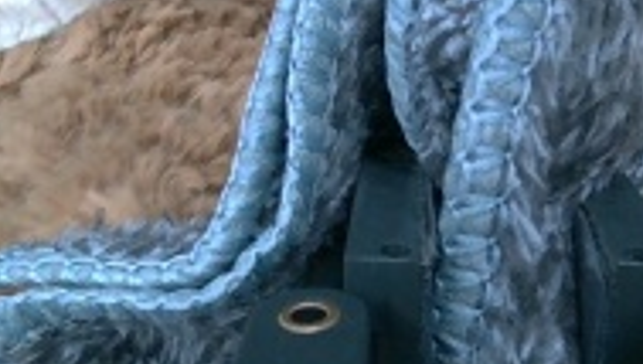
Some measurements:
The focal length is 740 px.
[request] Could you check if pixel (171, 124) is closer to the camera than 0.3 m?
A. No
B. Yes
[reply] B.
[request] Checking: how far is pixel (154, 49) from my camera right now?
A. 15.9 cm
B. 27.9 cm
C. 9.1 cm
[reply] A.
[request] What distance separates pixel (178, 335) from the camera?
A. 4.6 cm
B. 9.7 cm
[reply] B.
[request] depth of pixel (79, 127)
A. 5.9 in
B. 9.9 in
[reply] A.
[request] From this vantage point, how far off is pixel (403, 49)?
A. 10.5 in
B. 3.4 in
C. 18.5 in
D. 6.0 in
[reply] B.
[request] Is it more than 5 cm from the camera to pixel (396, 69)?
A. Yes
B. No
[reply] A.
